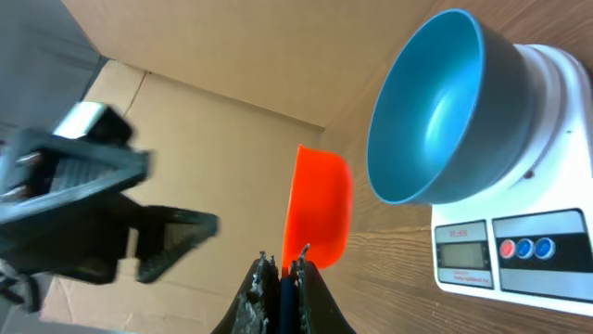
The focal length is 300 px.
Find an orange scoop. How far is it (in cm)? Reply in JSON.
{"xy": [320, 207], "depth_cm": 13.5}
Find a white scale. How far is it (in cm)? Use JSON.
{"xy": [513, 255], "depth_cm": 22.8}
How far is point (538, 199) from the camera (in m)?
0.216
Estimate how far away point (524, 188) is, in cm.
22.8
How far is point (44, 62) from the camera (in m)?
1.675
